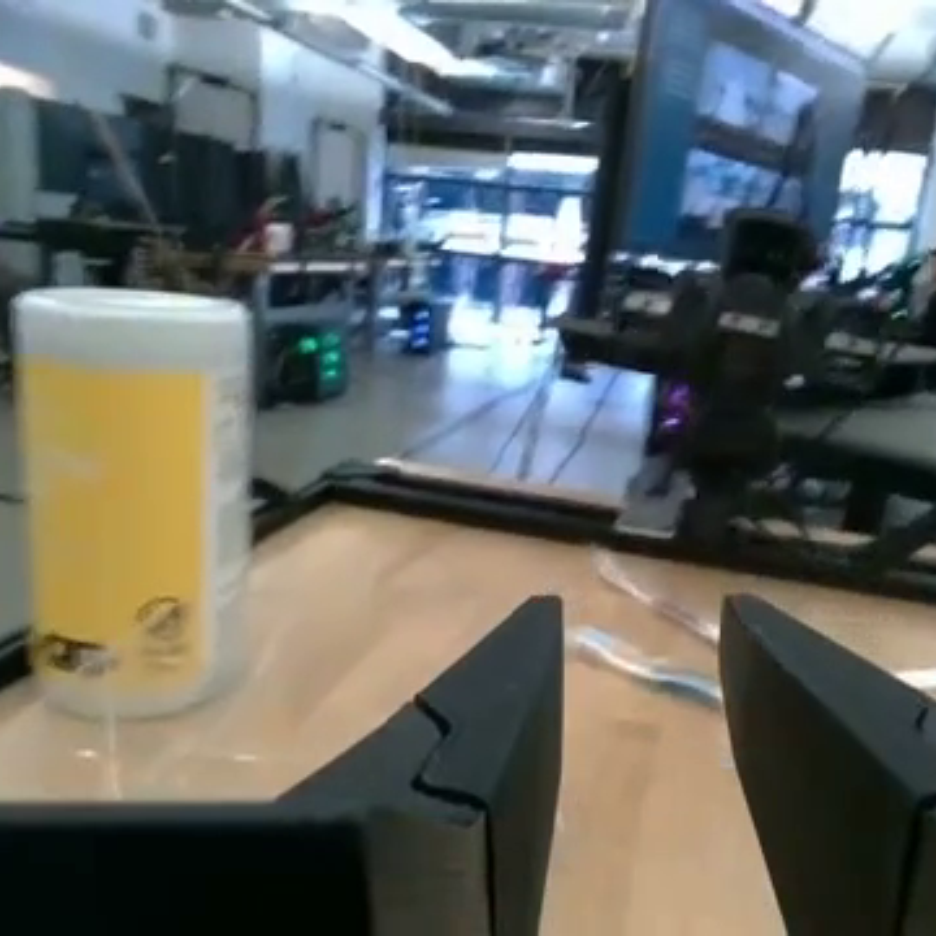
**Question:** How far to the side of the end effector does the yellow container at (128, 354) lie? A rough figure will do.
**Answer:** Best guess: 8 in to the left.

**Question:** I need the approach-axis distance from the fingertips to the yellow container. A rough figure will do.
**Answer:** 11 in in the pointing direction.

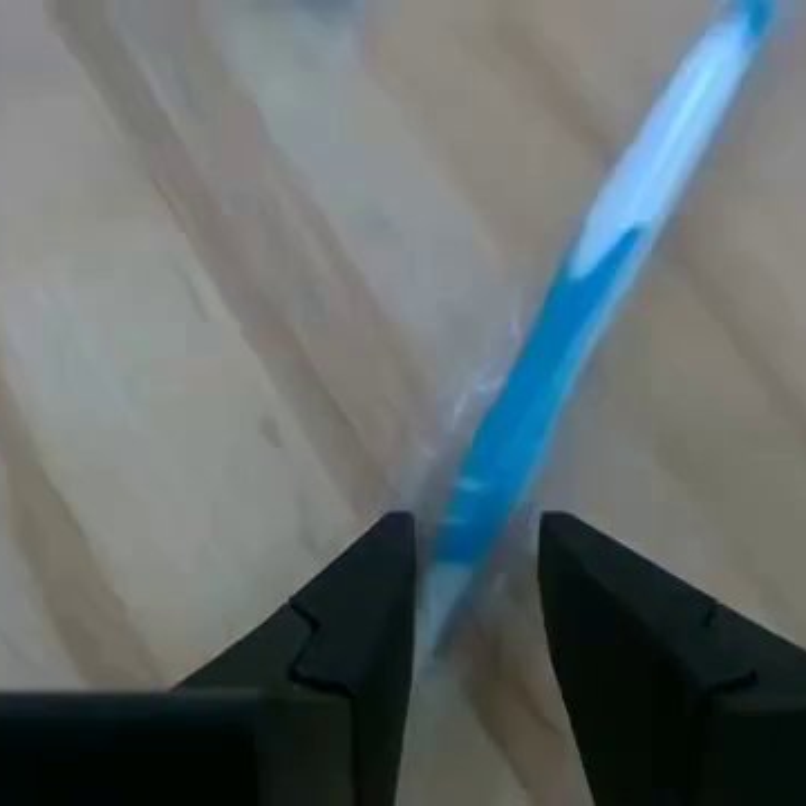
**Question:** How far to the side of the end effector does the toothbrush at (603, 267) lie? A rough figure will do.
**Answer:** Best guess: 1 in to the right.

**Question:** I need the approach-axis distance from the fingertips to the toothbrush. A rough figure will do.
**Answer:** 1 in in the pointing direction.

